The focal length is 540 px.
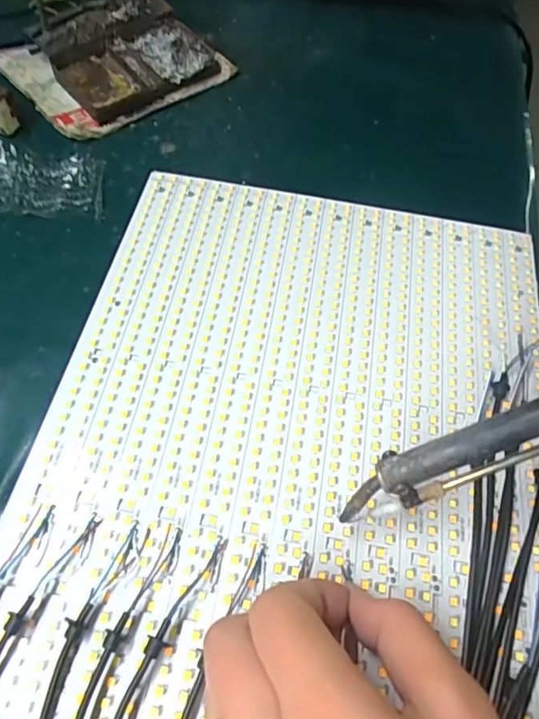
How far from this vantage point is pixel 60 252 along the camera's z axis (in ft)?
1.101

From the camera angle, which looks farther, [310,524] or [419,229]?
[419,229]

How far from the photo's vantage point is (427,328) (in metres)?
0.289

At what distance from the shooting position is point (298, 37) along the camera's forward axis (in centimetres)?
46.4

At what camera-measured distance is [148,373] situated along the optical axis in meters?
0.266

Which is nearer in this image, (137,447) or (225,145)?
(137,447)

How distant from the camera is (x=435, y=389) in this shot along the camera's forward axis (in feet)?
0.889

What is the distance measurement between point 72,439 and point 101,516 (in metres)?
0.039

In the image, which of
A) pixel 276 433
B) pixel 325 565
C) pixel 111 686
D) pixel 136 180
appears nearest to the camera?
pixel 111 686

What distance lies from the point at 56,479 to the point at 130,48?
346 millimetres

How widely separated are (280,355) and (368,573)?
0.357ft

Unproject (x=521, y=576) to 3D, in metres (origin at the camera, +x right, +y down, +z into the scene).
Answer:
(0.106, 0.091, 0.230)

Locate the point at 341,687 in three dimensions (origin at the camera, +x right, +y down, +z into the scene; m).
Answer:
(0.020, 0.091, 0.152)

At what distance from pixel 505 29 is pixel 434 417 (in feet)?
1.367

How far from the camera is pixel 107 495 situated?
0.235 meters

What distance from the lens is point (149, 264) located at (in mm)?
300

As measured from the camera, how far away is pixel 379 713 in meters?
0.148

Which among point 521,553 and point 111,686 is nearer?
point 111,686

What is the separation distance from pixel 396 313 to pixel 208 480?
0.438 ft

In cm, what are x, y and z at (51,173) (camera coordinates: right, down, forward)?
(-14.7, -12.5, 36.4)

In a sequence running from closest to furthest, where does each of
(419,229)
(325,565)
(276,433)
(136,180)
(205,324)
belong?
(325,565) → (276,433) → (205,324) → (419,229) → (136,180)

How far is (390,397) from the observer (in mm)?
268

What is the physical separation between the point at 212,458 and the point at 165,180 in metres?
0.182
